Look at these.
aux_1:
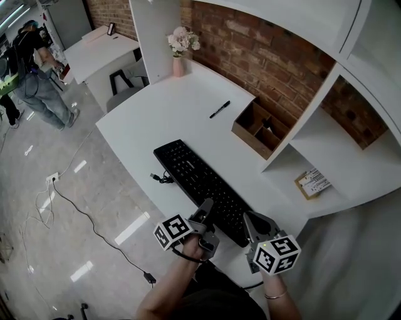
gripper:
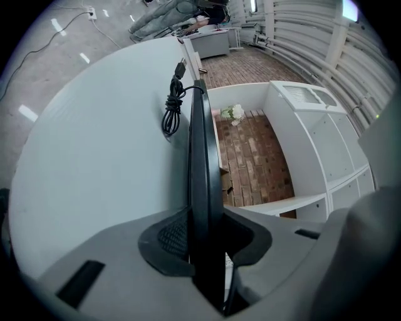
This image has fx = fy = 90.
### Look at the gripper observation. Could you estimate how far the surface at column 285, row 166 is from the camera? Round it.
Approximately 0.54 m.

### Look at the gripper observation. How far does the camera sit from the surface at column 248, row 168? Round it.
Approximately 0.61 m.

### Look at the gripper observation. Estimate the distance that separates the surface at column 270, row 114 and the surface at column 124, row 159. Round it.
Approximately 0.86 m.

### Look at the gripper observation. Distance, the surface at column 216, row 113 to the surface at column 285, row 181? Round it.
Approximately 0.69 m.

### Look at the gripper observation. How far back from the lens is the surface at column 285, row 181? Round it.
Approximately 0.51 m.

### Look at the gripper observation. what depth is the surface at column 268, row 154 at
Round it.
Approximately 0.60 m.

